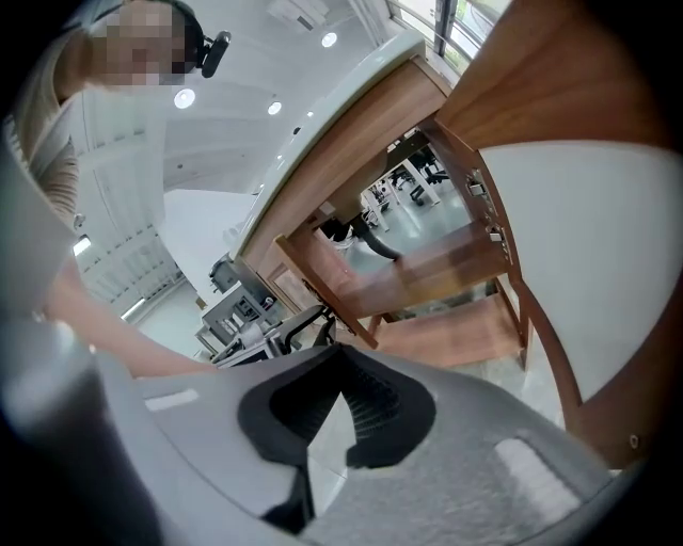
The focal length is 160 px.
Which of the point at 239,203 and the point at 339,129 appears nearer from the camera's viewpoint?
the point at 339,129

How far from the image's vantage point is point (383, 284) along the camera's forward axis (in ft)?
1.45

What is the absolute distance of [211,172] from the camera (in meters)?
4.98

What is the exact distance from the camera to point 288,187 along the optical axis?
248 mm

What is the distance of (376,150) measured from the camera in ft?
0.58

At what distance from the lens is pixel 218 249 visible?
2894 mm

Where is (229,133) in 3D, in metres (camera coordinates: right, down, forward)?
(-4.002, -4.710, 4.011)

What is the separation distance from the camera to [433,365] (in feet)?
1.37

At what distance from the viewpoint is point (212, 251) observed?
2778 mm

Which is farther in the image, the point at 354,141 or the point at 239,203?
the point at 239,203

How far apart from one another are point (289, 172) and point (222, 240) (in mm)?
3828

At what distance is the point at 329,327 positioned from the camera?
0.24m

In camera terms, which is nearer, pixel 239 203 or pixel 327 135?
pixel 327 135

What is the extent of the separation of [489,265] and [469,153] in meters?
0.20

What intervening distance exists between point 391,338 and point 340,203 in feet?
1.82

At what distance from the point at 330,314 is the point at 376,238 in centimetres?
24.7

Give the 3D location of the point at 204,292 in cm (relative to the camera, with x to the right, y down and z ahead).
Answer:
(-211.5, 40.5, 199.6)

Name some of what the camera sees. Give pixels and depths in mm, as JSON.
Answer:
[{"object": "shelf", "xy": [449, 266], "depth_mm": 308}]
